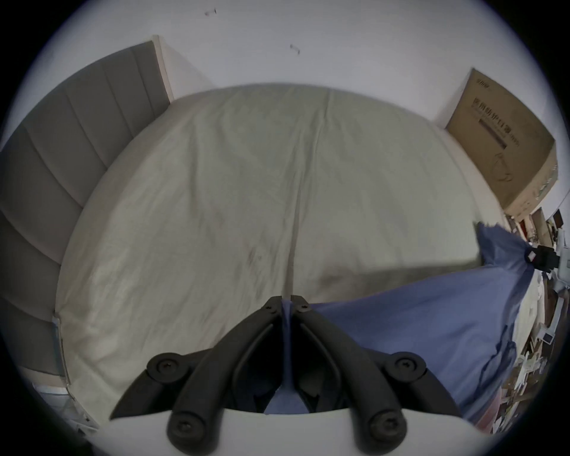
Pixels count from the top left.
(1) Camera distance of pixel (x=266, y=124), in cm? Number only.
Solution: 32.9
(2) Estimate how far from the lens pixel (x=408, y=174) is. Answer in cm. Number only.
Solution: 27.1
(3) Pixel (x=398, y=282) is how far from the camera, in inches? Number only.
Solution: 6.8
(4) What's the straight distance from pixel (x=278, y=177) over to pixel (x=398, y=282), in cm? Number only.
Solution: 22.2
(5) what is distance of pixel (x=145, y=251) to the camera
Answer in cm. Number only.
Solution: 18.1
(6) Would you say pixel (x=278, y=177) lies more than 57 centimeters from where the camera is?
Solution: nope
